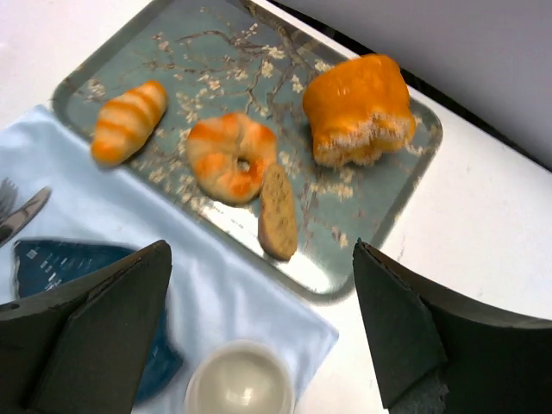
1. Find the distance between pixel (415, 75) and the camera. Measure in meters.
Roughly 0.496 meters from the viewpoint.
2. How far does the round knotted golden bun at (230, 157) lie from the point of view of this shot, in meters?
The camera is 0.387 meters from the round knotted golden bun at (230, 157).
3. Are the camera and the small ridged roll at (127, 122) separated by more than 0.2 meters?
Yes
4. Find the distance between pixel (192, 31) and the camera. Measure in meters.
About 0.485 meters.
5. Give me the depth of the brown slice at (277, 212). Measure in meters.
Roughly 0.372 meters from the viewpoint.
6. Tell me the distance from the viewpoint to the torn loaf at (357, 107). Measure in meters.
Estimated at 0.345 meters.
